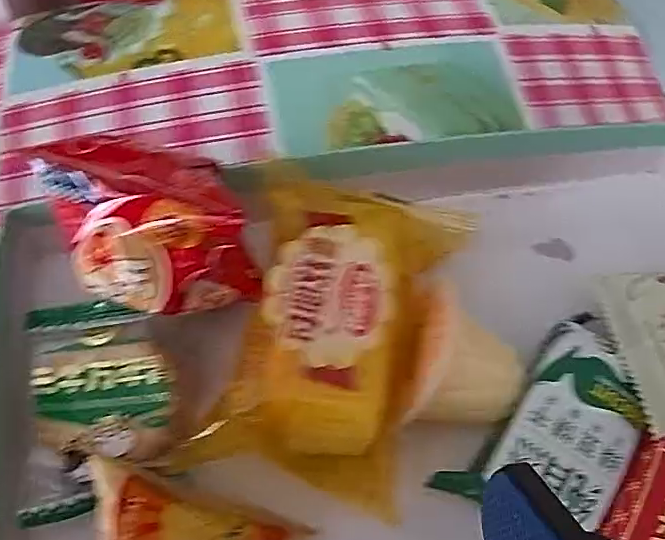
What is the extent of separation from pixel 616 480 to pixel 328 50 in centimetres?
21.8

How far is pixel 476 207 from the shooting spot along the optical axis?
246 mm

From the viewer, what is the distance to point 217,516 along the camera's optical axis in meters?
0.151

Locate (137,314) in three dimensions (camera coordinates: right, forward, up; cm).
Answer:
(-6.5, 19.9, -1.5)

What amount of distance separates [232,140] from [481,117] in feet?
0.375

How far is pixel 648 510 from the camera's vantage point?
17.2cm

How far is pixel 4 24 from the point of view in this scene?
28.9 centimetres

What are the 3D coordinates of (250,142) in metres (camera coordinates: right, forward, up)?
(-0.034, 0.257, 0.054)

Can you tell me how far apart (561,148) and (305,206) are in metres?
0.126

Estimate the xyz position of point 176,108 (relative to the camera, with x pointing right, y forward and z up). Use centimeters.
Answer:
(-6.8, 26.1, 7.2)

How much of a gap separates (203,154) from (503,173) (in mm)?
126

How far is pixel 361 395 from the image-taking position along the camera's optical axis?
0.534 feet

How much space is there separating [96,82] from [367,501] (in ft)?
0.716

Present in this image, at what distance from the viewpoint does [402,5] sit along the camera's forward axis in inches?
11.65

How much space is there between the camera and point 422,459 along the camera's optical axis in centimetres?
19.2

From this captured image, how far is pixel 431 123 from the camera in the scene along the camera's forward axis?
10.61 inches

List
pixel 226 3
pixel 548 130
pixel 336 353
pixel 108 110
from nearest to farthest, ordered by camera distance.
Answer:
pixel 336 353
pixel 548 130
pixel 108 110
pixel 226 3

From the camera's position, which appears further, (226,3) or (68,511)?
(226,3)

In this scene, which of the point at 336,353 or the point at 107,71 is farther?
the point at 107,71

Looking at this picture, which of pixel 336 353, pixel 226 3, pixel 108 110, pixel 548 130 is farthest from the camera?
pixel 226 3

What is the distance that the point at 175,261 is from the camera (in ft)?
0.563

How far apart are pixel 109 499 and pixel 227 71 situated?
7.74 inches

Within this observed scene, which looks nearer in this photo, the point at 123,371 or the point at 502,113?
the point at 123,371
